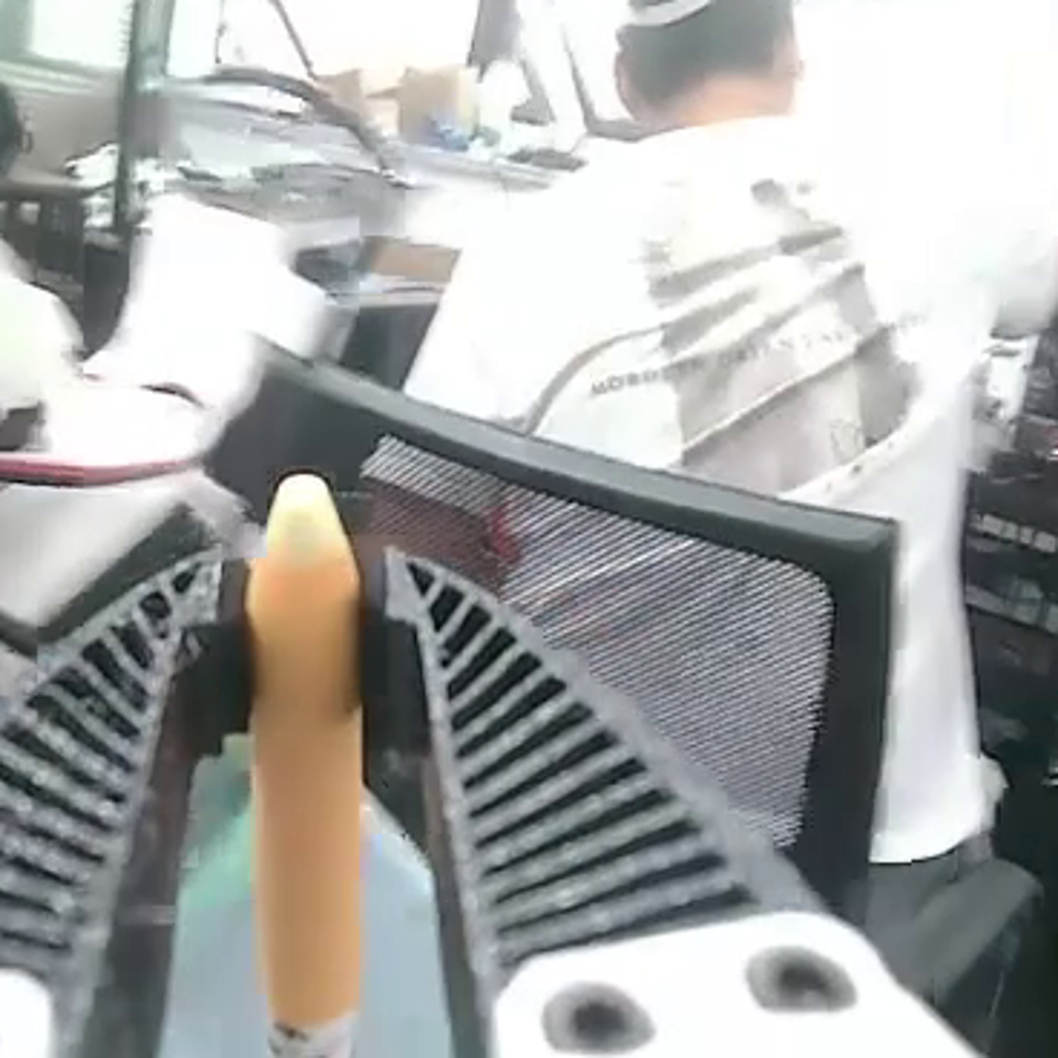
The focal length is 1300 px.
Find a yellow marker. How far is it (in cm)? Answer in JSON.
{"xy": [306, 582], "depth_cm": 12.8}
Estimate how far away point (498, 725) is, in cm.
10.2
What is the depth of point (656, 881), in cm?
8.6
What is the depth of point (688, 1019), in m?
0.073
